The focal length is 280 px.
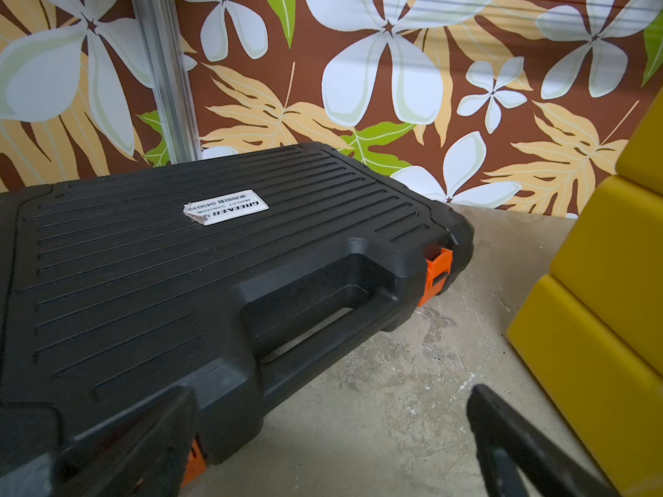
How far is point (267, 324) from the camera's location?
199 mm

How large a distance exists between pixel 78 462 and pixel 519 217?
21.15 inches

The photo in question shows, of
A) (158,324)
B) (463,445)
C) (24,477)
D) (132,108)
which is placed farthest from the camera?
(132,108)

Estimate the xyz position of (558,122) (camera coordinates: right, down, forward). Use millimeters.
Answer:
(347, -181, 416)

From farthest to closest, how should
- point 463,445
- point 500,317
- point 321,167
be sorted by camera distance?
point 321,167 → point 500,317 → point 463,445

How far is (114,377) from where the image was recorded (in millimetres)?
129

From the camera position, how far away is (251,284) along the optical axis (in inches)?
7.17

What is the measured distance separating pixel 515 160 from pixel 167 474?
54.8 centimetres

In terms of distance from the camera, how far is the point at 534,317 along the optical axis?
0.215m

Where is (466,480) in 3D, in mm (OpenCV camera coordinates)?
(83, 133, 171)

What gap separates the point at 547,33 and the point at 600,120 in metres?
0.154

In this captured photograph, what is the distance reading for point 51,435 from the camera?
0.110 m

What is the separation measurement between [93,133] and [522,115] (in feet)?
1.915

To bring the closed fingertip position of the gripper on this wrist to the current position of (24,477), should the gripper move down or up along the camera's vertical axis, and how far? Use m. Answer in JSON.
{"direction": "down", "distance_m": 0.027}

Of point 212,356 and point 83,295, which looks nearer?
point 212,356

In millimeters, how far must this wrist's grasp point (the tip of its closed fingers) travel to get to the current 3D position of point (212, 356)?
75

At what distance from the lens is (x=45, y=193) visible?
0.243 meters

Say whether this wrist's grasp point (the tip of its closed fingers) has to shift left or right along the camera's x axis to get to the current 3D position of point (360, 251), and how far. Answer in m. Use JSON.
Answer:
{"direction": "right", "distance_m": 0.022}

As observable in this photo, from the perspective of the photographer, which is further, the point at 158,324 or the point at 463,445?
the point at 463,445

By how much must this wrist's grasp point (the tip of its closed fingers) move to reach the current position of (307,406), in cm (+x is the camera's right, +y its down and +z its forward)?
(-1.9, 5.5, 10.3)

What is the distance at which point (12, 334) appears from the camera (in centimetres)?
14.2

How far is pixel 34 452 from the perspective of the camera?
10.5 centimetres

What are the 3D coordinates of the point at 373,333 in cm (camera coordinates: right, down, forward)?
(3.1, 5.9, 20.7)

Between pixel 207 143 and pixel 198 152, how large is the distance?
0.023 meters

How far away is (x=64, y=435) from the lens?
110 millimetres

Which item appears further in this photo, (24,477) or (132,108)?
(132,108)

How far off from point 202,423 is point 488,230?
0.411 metres
